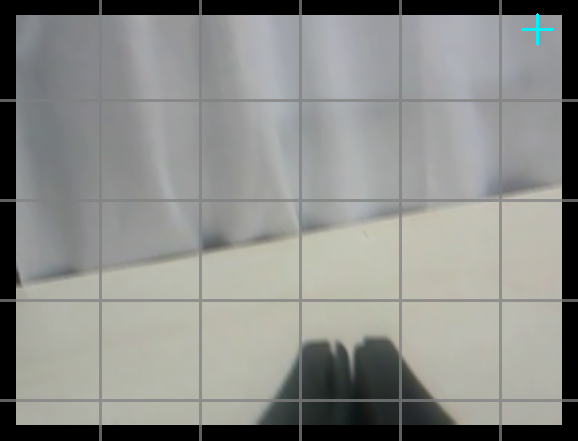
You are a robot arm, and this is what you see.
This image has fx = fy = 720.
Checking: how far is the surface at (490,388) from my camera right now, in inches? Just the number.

17.5

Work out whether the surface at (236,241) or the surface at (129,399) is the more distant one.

surface at (236,241)

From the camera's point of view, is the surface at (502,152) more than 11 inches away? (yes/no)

Yes.

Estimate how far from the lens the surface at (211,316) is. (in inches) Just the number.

23.0

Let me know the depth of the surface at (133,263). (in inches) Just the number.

27.5

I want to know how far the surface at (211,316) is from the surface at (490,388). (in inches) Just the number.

9.3

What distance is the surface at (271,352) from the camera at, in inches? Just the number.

20.6

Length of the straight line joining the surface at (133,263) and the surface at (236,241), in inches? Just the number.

3.9

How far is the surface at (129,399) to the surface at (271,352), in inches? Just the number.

4.0

